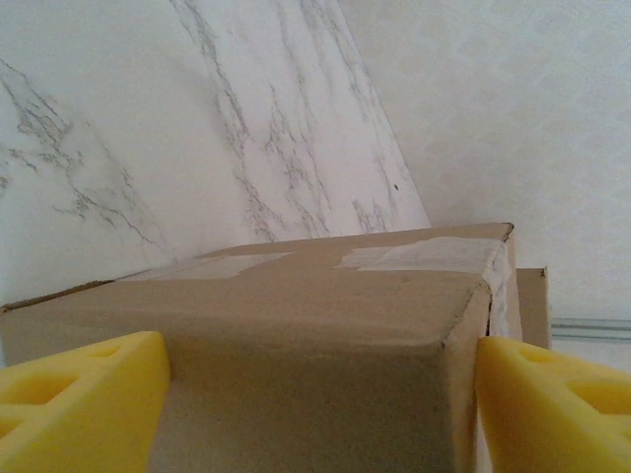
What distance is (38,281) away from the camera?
15.4 cm

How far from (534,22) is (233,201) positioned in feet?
1.142

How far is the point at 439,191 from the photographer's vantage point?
592 mm

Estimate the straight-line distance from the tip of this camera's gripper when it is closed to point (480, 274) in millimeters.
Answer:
48

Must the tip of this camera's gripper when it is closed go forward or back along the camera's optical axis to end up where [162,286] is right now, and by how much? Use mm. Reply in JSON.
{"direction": "forward", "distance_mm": 50}

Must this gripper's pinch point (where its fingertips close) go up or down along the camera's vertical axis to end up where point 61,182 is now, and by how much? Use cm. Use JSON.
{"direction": "up", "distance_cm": 5.2}

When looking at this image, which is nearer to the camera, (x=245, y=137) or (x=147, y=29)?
(x=147, y=29)

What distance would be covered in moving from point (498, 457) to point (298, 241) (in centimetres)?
17.0

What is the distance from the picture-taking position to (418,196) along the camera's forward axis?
60.9 cm

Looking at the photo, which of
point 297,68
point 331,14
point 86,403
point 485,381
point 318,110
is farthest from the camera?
point 331,14

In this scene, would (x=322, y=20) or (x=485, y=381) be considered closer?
(x=485, y=381)

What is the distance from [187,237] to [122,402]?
151 millimetres

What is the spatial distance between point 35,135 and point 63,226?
38 millimetres

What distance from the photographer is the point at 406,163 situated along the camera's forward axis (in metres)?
0.565

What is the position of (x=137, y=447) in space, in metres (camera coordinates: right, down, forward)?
(-0.038, 0.046, 0.083)

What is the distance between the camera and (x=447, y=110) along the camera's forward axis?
0.477m

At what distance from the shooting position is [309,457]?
79 millimetres

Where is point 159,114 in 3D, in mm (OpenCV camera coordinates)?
(-84, -65, 209)

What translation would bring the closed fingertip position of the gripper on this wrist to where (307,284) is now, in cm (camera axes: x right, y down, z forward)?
(-0.3, -1.5, 2.3)

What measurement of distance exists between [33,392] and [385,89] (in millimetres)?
480

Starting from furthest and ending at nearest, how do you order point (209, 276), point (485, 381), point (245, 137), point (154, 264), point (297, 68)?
point (297, 68) > point (245, 137) > point (154, 264) > point (209, 276) > point (485, 381)

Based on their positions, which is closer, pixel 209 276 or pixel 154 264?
pixel 209 276

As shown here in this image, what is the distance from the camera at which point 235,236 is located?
0.832 feet

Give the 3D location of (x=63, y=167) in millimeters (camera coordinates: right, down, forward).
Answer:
(-108, -29, 166)

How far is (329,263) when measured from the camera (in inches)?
5.87

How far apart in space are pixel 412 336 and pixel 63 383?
65 millimetres

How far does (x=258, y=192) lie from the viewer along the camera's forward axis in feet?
0.907
